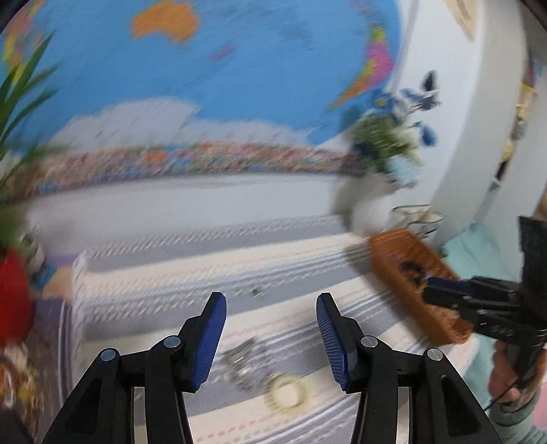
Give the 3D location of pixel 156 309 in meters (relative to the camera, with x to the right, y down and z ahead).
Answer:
(-0.169, 0.123, 0.281)

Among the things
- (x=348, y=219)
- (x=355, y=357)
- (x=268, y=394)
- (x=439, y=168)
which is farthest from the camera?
(x=439, y=168)

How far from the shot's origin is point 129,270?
0.315 metres

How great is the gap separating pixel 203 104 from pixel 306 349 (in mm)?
385

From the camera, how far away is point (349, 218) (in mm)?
595

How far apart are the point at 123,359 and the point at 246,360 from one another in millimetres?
233

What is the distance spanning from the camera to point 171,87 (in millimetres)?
259

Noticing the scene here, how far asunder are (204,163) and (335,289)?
313 mm

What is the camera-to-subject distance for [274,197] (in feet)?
1.529

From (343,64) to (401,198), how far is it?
1.723ft

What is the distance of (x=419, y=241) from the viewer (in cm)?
47.5

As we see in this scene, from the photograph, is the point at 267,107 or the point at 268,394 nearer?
the point at 268,394

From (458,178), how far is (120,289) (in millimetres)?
1147

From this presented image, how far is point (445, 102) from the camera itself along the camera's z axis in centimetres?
51.8

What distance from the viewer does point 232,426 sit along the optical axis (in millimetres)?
175

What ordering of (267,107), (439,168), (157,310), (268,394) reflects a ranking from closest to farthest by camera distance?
(268,394)
(157,310)
(267,107)
(439,168)

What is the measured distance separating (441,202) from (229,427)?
1.063 m

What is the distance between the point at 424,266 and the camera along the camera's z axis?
45.2 cm

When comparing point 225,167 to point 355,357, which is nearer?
point 355,357

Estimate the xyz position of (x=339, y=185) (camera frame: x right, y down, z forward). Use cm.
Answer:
(15.8, -9.0, 53.0)

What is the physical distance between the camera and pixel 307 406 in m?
0.209

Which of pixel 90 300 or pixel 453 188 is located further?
pixel 453 188

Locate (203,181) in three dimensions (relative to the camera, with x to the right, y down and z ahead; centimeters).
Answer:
(-11.9, -6.9, 37.4)
